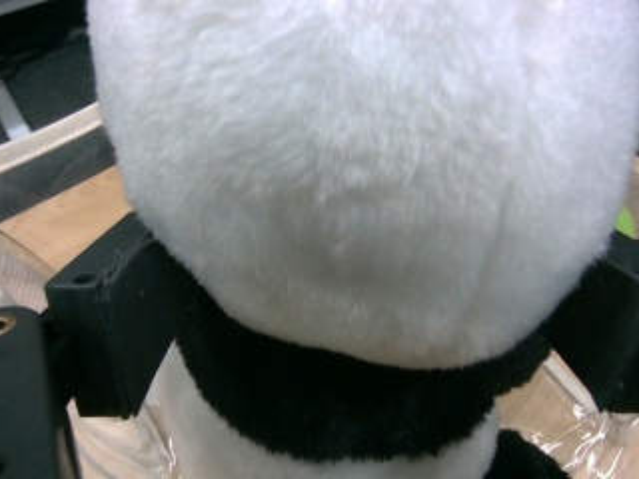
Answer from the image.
The depth of point x=594, y=294 is 7.9 centimeters.
The range from the camera to point x=608, y=358 is 7.6 centimeters.
Point x=88, y=100 is more remote from the camera than point x=598, y=426 by 129.9 centimeters.
